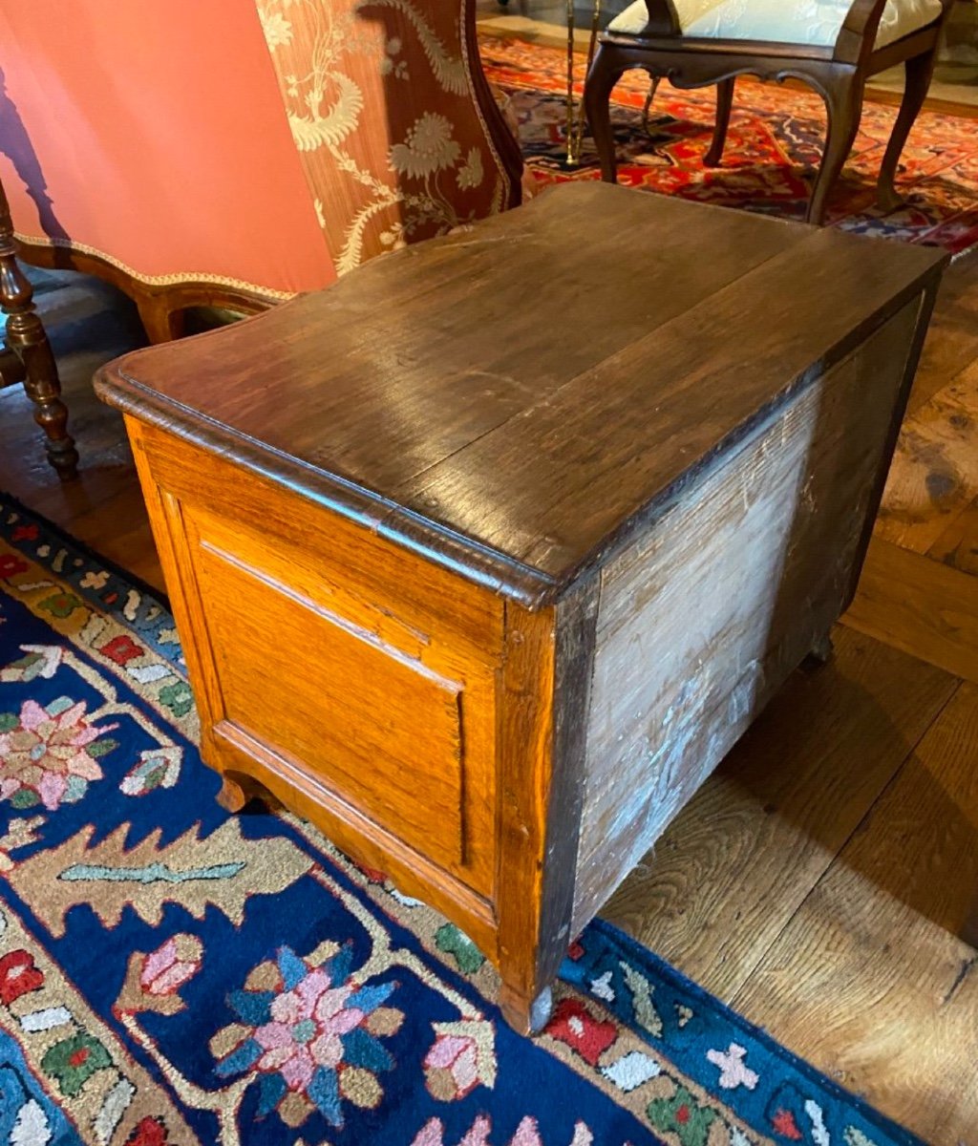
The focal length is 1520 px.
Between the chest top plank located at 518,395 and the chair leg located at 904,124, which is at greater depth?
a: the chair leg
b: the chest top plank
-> a
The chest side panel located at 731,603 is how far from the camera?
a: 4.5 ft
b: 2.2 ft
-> a
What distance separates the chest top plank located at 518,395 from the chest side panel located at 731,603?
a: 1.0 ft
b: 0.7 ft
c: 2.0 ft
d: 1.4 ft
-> a
